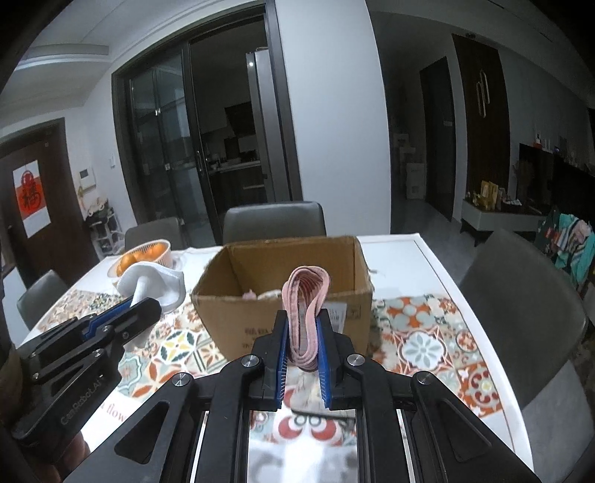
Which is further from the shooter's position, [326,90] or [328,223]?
[328,223]

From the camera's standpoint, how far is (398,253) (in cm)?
58.7

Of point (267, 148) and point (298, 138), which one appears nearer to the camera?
point (298, 138)

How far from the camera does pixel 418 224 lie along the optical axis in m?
2.48

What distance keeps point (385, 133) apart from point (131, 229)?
1505mm

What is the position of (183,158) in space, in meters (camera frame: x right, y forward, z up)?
(-0.938, 1.536, 0.781)

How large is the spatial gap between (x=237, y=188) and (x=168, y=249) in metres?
3.06

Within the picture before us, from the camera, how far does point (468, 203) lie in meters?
1.86

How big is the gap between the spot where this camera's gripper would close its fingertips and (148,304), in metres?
0.10

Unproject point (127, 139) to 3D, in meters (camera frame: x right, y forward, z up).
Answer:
(-1.546, 1.406, 1.036)

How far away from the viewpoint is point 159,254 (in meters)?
0.64

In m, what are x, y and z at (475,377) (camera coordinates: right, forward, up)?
(0.270, 0.239, -0.188)

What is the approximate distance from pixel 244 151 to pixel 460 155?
10.354ft

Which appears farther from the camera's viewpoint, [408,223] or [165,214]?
[408,223]

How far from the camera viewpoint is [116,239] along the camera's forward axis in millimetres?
1687

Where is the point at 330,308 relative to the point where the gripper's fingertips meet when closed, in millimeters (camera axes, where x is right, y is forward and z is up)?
(33, 128, -24)

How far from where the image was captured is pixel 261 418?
0.843ft

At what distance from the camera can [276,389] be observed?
0.07 metres

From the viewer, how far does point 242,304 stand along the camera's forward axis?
26.6 cm

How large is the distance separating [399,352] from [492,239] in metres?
0.36

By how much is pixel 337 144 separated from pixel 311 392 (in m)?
1.35

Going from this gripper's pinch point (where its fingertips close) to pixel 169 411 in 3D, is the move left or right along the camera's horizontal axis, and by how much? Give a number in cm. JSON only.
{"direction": "left", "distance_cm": 3.9}

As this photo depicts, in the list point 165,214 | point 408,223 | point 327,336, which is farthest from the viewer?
point 408,223

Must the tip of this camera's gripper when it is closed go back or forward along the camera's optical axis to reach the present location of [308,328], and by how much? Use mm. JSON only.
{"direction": "back", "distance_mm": 19}

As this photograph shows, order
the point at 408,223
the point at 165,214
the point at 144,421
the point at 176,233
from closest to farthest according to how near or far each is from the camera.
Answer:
1. the point at 144,421
2. the point at 176,233
3. the point at 165,214
4. the point at 408,223

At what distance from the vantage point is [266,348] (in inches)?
3.44

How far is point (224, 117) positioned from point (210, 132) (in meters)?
0.38
